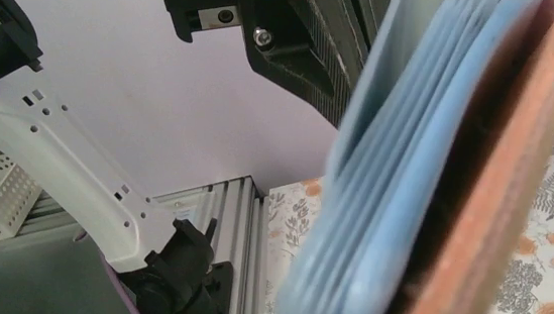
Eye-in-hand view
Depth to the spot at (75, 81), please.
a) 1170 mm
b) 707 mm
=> b)
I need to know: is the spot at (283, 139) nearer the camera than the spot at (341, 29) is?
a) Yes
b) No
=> b)
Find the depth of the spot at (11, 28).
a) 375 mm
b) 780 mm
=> a)
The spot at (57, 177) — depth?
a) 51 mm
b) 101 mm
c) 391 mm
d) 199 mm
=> c)
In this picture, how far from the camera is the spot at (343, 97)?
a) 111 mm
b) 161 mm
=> a)
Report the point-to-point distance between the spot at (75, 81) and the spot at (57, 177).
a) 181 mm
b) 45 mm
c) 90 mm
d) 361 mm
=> d)
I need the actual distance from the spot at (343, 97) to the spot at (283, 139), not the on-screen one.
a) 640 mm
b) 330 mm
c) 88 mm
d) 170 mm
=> a)
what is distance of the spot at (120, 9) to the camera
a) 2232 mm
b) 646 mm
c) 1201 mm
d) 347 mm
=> b)
